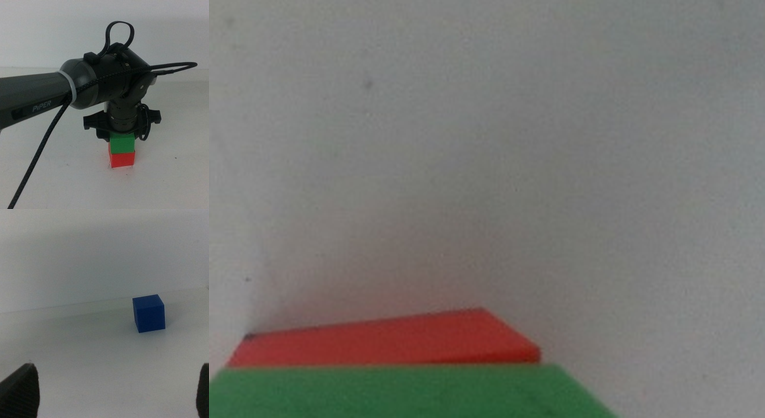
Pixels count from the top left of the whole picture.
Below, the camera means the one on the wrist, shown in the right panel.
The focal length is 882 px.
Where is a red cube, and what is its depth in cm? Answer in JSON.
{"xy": [386, 341], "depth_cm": 17.0}
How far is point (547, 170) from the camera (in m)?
0.186
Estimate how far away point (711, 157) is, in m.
0.186
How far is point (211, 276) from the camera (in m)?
0.181
